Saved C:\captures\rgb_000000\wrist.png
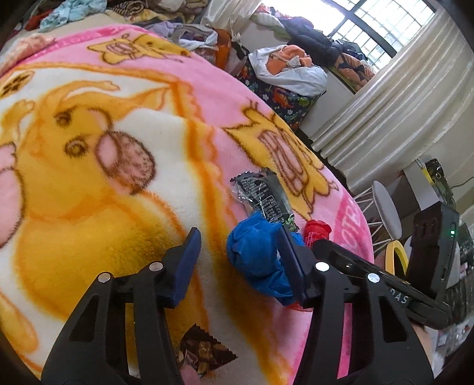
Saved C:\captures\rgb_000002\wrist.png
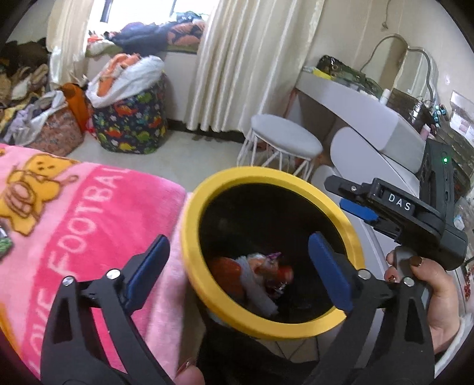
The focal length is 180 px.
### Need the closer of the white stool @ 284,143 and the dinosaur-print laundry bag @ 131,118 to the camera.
the white stool

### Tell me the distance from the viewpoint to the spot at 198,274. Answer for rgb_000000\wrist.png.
4.5 inches

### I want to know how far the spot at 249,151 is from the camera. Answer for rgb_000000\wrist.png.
7.7 inches

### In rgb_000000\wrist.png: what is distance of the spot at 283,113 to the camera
38.6 inches

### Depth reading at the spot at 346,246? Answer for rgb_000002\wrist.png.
9.8 inches

